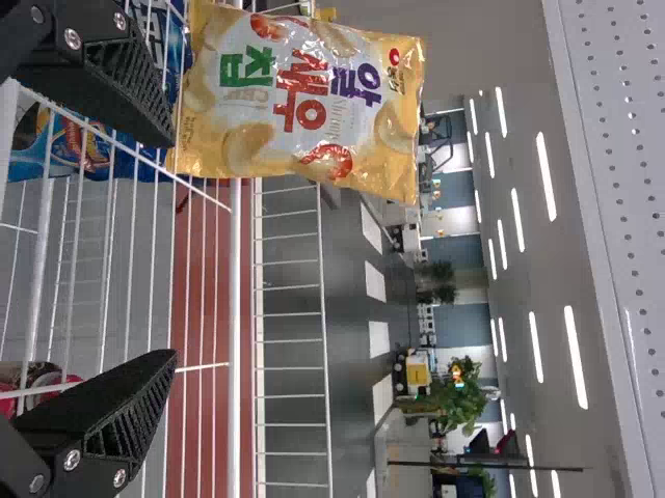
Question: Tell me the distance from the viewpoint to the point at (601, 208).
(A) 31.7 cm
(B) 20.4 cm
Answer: (A) 31.7 cm

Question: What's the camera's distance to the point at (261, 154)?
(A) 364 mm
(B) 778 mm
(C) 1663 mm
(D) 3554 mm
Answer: (A) 364 mm

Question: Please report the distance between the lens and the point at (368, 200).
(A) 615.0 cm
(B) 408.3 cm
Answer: (A) 615.0 cm

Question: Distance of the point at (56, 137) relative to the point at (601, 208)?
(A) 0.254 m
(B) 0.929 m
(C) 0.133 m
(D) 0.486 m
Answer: (D) 0.486 m

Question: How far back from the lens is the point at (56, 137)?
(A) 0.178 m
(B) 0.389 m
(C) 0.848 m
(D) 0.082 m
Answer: (B) 0.389 m

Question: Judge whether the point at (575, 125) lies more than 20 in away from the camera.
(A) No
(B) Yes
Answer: (A) No

